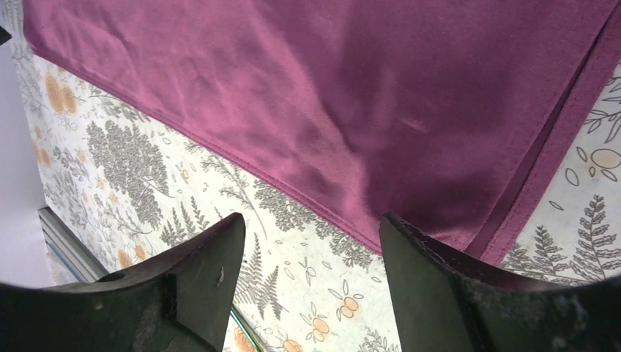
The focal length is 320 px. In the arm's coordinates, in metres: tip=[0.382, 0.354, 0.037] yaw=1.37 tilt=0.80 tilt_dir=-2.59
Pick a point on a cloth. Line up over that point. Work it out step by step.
Cloth: at (387, 105)
Where the gripper would land: (343, 199)
Offset right in the image ≈ 0.021 m
Offset up in the image ≈ 0.051 m
Image right, in the arm's axes = (cos(yaw), sin(yaw)) = (cos(1.37), sin(1.37)) = (0.199, 0.980)
Image up, in the arm's axes = (-sin(yaw), cos(yaw)) = (-0.980, 0.199)
Move = offset right × image right + offset up × image up = 0.021 × (0.199, 0.980) + 0.051 × (-0.980, 0.199) = (-0.046, 0.031) m
Goal = tip + move = (0.382, 0.354) + (-0.046, 0.031) = (0.336, 0.385) m
Distance to move = √((-0.046)² + 0.031²) = 0.055 m
Lined up already (within 0.02 m)? 0.055 ≥ 0.02, so no
